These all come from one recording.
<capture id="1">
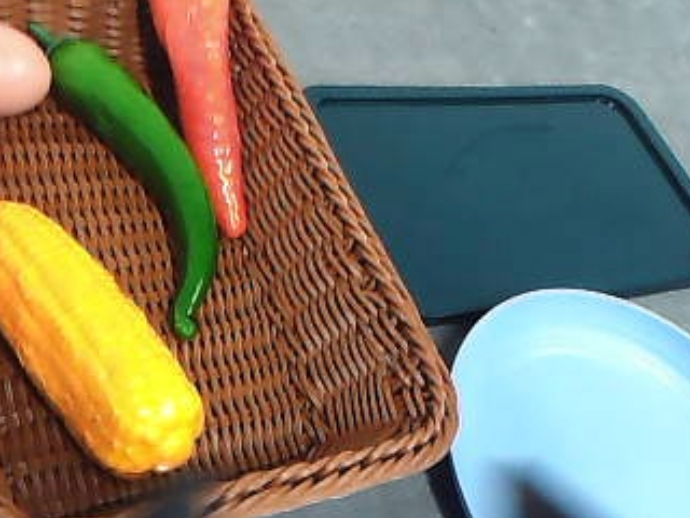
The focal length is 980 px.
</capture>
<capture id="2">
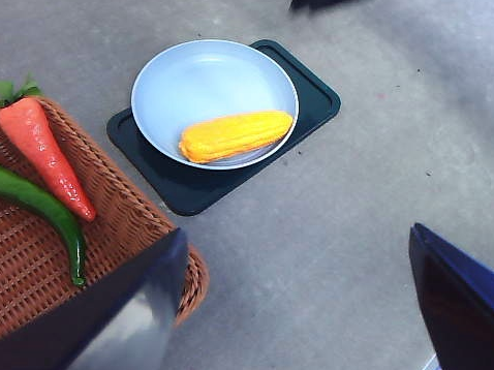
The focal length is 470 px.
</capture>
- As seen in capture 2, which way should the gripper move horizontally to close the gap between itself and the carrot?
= left
